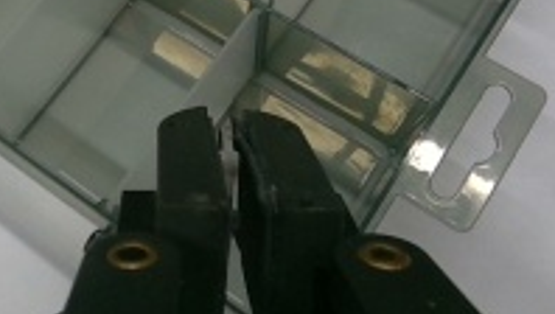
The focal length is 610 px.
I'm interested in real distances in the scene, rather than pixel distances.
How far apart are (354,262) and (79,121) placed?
0.427ft

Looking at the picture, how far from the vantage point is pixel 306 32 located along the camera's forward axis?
5.86 inches

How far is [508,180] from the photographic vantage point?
18.6 cm

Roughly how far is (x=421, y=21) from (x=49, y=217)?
5.05 inches

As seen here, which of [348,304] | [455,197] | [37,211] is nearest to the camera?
[348,304]

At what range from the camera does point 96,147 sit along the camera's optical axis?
17.9 cm

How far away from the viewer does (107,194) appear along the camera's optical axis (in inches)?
6.90

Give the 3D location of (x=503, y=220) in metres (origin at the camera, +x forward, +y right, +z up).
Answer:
(0.182, 0.061, -0.017)

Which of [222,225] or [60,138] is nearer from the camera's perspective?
[222,225]

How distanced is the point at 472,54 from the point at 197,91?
0.065m

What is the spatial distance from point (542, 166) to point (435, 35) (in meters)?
0.048

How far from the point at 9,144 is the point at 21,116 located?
38 mm

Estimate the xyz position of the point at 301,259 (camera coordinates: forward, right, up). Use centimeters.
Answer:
(7.7, 0.3, -1.2)

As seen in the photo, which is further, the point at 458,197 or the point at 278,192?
the point at 458,197

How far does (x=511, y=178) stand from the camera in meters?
0.186

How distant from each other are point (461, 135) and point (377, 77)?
0.080 ft

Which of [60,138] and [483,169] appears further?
[60,138]

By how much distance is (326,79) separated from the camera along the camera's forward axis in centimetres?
16.7

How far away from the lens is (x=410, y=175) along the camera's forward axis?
14.5cm

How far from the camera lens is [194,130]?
0.279 feet

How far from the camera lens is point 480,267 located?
0.178m

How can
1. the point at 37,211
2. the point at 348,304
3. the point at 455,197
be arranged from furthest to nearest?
the point at 37,211
the point at 455,197
the point at 348,304

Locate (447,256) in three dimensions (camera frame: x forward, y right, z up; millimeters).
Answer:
(179, 45, -27)
